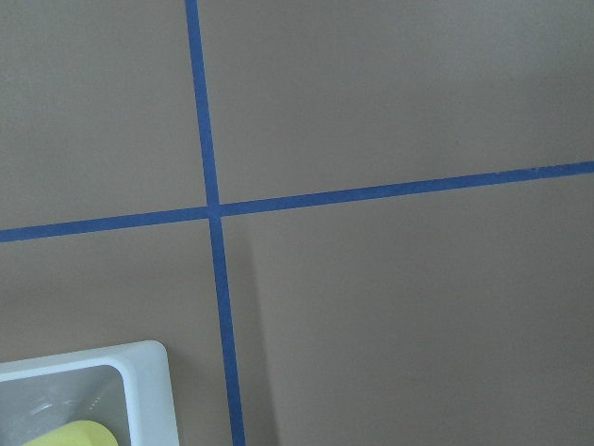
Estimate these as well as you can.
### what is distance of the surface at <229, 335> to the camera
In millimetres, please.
348 millimeters

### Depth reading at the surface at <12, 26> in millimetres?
359 millimeters

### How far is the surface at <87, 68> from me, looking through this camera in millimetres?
358 millimeters

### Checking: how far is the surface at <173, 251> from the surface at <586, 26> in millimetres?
392 millimeters

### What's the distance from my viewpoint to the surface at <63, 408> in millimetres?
341 millimeters

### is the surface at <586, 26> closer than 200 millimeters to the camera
Nope

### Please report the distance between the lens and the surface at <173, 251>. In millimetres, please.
351 millimeters

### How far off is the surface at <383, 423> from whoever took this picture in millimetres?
345 millimeters

